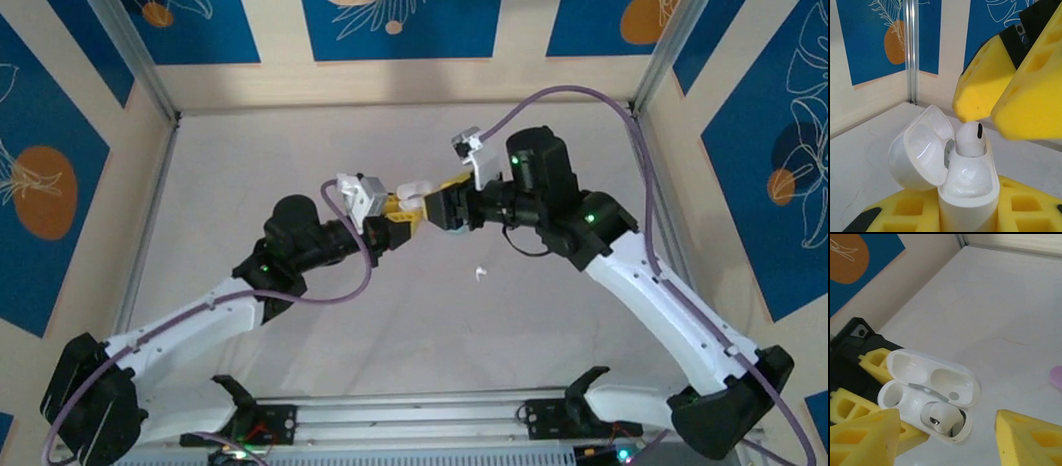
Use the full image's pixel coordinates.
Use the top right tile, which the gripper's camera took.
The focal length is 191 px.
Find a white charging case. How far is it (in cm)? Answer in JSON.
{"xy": [968, 186], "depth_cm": 6.9}
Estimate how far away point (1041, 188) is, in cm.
47.5
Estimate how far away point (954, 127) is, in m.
0.68
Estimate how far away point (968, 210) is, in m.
0.06
